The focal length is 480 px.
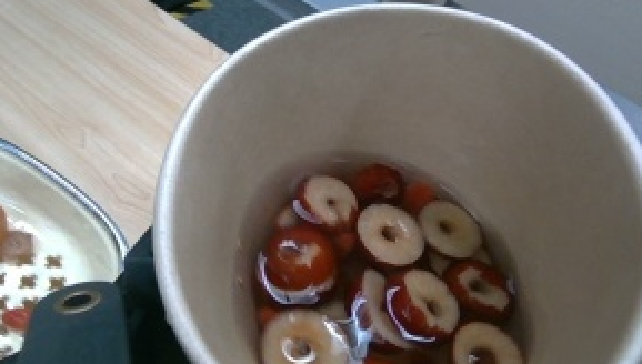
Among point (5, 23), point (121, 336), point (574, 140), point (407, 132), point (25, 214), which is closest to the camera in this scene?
point (121, 336)

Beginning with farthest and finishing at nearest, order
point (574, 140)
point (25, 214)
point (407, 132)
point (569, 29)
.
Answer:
point (569, 29) → point (25, 214) → point (407, 132) → point (574, 140)

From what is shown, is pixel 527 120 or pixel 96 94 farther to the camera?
pixel 96 94

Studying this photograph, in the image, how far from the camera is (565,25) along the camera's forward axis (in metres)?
1.216

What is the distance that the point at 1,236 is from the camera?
0.209 metres

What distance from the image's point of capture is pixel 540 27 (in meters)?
1.259

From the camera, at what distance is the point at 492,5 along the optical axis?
1.313m

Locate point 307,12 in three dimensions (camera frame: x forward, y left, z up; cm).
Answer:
(169.6, 4.5, 60.1)

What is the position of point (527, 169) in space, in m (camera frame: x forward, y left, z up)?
(0.095, -0.041, 0.002)

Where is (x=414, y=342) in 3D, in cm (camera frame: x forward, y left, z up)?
(9.0, -1.8, -3.0)

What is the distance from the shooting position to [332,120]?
0.361ft

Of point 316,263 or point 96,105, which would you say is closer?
point 316,263

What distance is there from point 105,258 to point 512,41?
0.576 ft

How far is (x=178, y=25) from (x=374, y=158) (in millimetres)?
466

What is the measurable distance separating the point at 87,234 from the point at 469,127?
6.72 inches

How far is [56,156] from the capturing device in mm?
378

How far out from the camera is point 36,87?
42.2 cm

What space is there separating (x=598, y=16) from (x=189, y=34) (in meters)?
1.073

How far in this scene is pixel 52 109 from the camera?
40.9cm

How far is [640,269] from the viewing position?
6.7cm

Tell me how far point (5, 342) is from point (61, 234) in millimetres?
49

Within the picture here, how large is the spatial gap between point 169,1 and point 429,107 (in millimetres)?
1718

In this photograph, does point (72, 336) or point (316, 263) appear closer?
point (72, 336)
